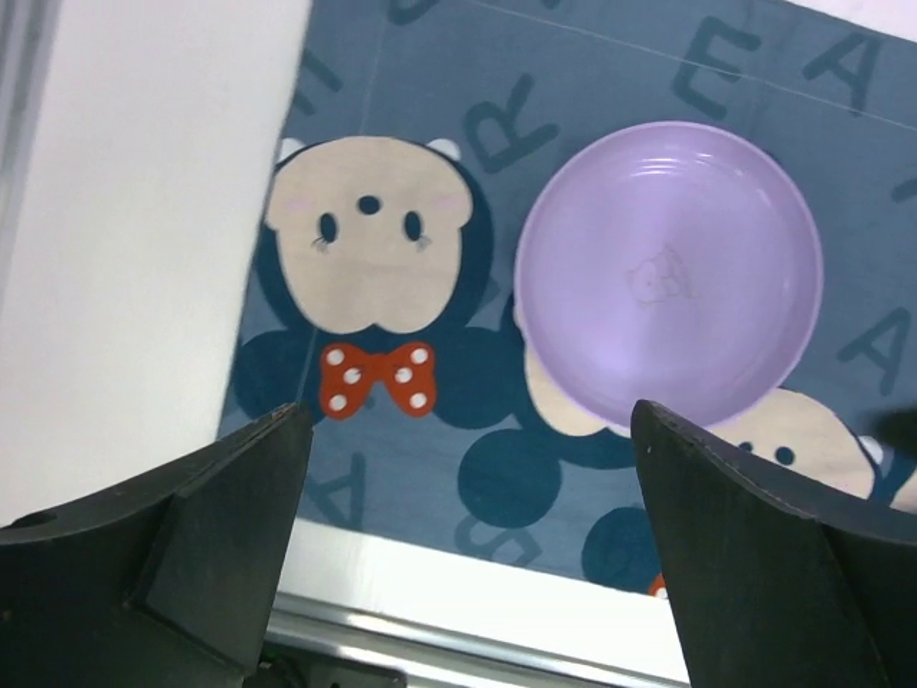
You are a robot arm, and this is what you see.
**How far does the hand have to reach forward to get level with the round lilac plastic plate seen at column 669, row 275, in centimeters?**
~19.8 cm

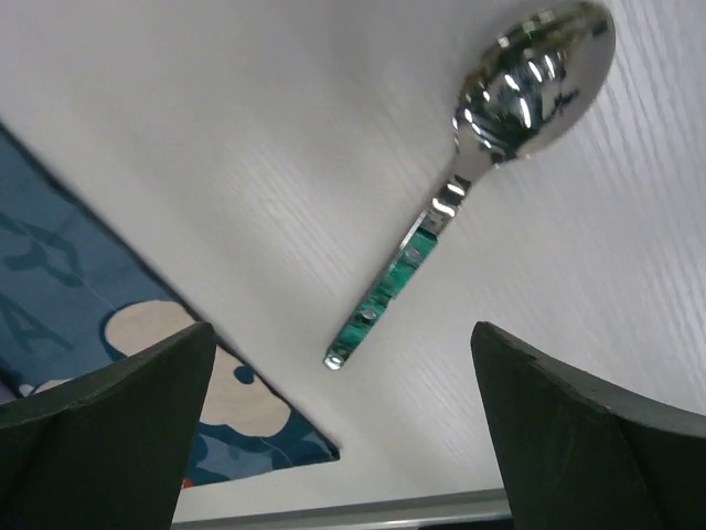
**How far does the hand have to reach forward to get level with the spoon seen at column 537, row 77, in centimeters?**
~5.5 cm

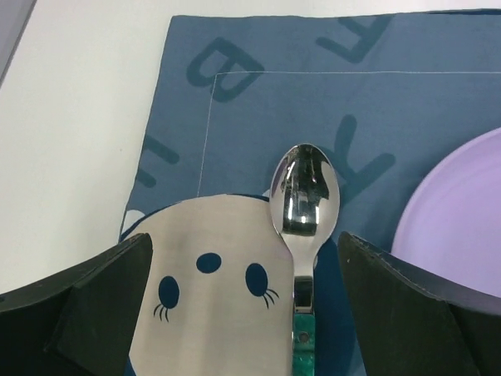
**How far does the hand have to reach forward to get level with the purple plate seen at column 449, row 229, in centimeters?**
~2.4 cm

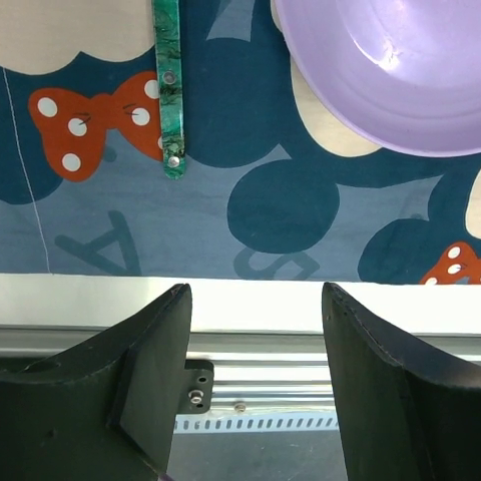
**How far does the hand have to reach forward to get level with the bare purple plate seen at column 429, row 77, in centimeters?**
~11.9 cm

